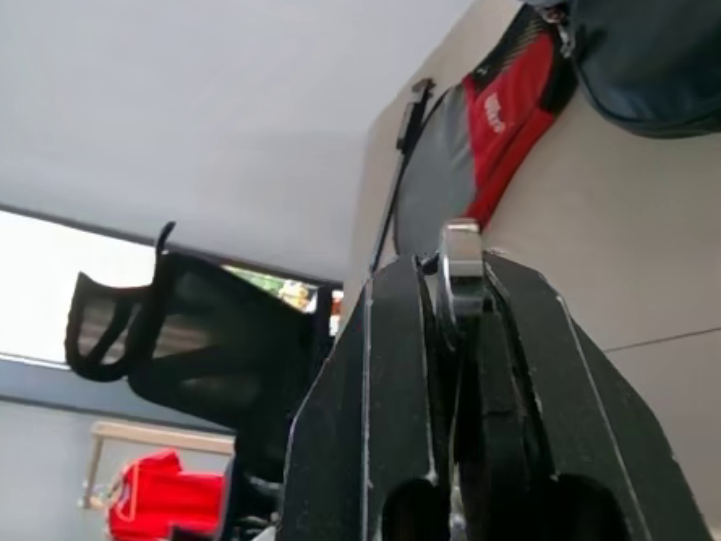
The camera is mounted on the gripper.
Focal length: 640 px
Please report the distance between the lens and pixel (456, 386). Depth: 2.9 inches.
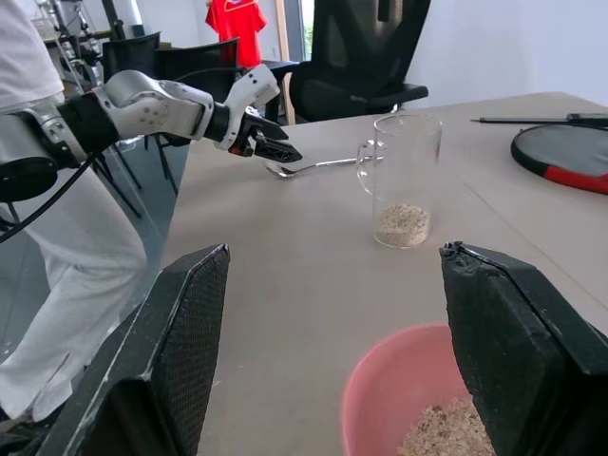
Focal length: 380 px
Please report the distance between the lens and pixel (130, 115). Depth: 15.0 inches.
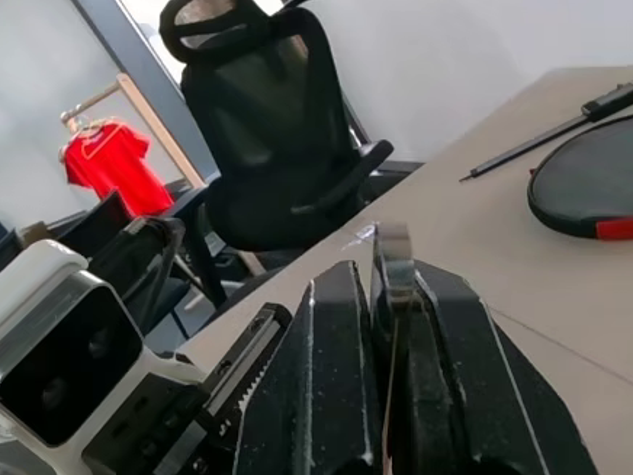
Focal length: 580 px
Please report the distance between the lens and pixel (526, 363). Depth: 2.7 inches.
